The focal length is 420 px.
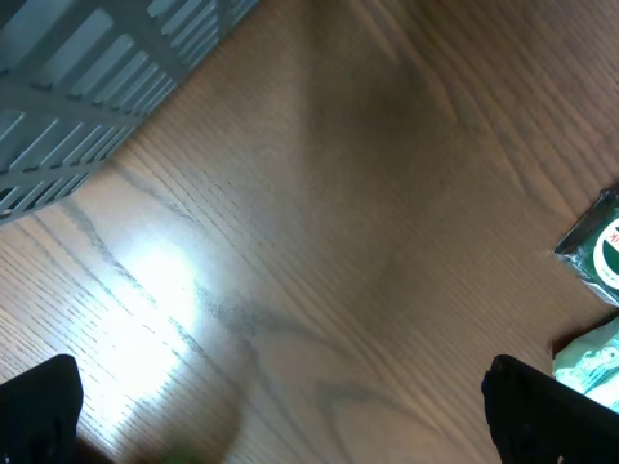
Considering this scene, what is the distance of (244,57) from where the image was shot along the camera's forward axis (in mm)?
288

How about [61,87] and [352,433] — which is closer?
[61,87]

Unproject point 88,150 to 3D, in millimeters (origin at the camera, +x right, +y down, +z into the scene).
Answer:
(-120, -44, 218)

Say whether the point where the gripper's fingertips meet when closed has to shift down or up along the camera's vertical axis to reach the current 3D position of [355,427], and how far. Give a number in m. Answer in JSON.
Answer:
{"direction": "down", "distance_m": 0.124}

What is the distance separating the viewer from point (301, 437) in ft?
1.106

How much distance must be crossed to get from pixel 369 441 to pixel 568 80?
0.315 m

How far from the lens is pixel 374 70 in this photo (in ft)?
0.982

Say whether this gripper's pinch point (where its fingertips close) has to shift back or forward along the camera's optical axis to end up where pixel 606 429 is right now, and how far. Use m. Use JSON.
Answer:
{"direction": "back", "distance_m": 0.030}

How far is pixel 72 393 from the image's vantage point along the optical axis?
89 millimetres

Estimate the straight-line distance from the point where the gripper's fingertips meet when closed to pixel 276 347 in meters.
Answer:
0.236

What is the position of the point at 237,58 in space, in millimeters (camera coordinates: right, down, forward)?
(-50, -120, 287)

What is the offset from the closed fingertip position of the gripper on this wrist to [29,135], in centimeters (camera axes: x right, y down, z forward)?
(-9.2, -6.8, 4.6)

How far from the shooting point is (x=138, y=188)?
0.293 meters

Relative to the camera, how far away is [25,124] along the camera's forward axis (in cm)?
13.1

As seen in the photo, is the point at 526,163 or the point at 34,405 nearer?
the point at 34,405

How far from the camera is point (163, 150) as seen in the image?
0.954 feet

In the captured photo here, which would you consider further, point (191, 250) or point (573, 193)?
point (573, 193)

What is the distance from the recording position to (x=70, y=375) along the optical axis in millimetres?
89

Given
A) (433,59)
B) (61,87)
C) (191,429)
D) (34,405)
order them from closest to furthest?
1. (34,405)
2. (61,87)
3. (433,59)
4. (191,429)

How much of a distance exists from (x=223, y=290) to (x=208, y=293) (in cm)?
1.2

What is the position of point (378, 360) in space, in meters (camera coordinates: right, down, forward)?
(0.053, 0.101, 0.334)

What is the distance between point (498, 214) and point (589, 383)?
14.0cm

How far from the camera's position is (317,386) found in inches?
13.06

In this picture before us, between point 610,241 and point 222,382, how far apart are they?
0.996 ft

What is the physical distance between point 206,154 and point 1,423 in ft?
0.807

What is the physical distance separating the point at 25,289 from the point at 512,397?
32.6 cm

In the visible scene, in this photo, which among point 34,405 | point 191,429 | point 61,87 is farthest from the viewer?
point 191,429
